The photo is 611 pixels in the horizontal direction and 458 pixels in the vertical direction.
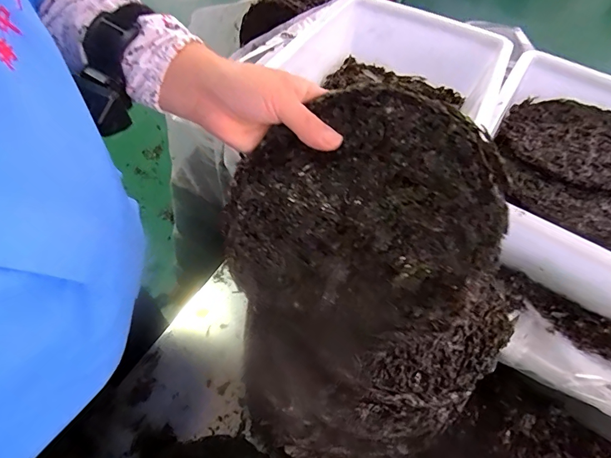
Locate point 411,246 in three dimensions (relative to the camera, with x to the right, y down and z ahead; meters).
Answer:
(0.073, 0.012, 0.294)

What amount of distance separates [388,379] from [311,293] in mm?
113

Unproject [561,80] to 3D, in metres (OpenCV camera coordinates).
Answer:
(0.401, -0.233, 0.678)

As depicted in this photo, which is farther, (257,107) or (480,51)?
(480,51)

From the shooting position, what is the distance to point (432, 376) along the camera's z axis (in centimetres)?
36.5

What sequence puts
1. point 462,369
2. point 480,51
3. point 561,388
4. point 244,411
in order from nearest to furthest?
point 462,369
point 561,388
point 244,411
point 480,51

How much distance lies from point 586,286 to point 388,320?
1.054 feet

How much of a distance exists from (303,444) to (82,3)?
38.1 cm

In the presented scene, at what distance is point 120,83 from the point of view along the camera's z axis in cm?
33.4

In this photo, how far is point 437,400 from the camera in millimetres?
350

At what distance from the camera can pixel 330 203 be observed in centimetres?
31.7

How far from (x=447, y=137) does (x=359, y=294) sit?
0.13 metres

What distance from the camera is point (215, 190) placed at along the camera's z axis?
83.6cm

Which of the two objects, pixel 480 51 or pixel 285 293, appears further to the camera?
pixel 480 51

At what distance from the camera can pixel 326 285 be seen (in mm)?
305

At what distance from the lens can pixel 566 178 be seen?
0.55 meters

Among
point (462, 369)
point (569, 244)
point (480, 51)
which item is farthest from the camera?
point (480, 51)

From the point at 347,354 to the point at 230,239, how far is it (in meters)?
0.14

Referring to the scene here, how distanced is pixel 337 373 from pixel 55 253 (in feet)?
0.76

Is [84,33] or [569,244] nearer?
[84,33]

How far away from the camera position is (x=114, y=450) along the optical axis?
0.55 meters

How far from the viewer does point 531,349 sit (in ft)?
1.68

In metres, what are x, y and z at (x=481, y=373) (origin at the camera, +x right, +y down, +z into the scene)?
(0.153, 0.126, 0.372)
